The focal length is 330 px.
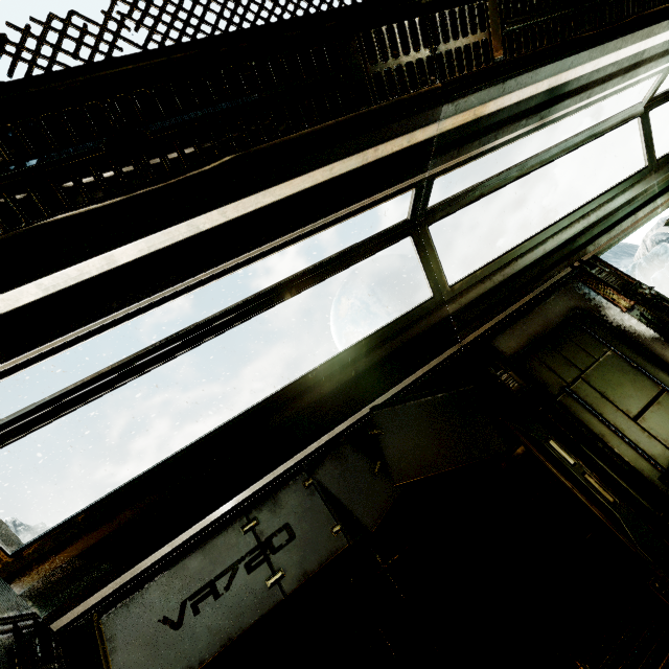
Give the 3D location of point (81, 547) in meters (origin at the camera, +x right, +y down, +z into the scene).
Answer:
(-1.59, 1.34, 2.10)

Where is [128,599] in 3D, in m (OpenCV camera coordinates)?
(-1.35, 1.73, 2.19)

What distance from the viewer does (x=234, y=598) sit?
2186 mm

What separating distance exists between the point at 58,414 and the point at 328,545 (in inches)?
75.7

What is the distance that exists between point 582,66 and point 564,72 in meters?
0.24

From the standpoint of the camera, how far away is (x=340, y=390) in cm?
272

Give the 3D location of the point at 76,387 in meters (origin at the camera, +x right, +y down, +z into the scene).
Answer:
(-1.53, 0.31, 1.98)

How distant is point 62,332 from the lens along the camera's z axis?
170 centimetres

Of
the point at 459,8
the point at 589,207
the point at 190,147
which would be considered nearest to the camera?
the point at 190,147

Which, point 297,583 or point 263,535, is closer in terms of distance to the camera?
point 297,583

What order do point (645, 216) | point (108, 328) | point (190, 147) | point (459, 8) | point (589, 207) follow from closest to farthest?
point (190, 147), point (108, 328), point (459, 8), point (589, 207), point (645, 216)

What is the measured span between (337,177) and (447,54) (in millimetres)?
1044

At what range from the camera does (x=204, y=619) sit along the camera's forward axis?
213 cm

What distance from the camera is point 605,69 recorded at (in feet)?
9.62

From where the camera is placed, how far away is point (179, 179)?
1.55m

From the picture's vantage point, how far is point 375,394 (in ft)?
9.37

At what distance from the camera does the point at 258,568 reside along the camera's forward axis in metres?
2.27

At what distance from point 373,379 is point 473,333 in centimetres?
115

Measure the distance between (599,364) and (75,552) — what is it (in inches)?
172

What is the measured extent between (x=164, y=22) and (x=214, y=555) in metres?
3.03

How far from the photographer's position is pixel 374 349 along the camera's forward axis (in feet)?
9.24

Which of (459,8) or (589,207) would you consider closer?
(459,8)

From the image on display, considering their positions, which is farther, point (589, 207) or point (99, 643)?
point (589, 207)
